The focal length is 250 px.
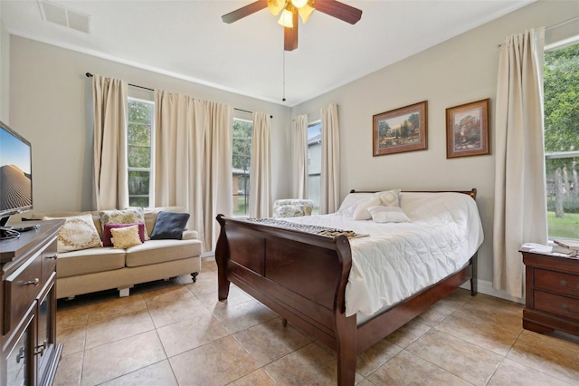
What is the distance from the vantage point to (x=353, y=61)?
351 cm

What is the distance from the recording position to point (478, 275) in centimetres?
277

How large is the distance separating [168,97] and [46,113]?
4.75 ft

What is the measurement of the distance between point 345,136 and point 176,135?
2.70 meters

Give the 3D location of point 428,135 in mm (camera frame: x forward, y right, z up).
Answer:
(3156, 1748, 723)

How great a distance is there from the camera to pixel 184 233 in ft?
10.7

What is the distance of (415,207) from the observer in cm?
292

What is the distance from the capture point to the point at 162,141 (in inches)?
149

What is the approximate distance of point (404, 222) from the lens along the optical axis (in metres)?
2.62

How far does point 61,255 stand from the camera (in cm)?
245

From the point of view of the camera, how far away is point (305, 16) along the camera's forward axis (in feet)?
6.75

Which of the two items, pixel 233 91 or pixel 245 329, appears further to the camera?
pixel 233 91

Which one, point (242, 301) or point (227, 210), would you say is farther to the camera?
point (227, 210)

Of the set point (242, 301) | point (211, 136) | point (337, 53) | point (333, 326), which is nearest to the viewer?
point (333, 326)

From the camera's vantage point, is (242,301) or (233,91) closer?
(242,301)

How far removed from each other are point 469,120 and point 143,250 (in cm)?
390

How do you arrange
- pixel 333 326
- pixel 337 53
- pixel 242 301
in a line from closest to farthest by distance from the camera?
1. pixel 333 326
2. pixel 242 301
3. pixel 337 53

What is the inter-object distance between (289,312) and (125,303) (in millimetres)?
1855

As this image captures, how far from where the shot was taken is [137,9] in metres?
2.52

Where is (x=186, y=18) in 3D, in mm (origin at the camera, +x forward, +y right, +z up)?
(2648, -1084, 1839)

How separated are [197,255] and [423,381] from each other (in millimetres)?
2581

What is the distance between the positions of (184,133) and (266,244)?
2786mm

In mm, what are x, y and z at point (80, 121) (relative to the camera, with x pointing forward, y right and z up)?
(3285, -2744, 930)
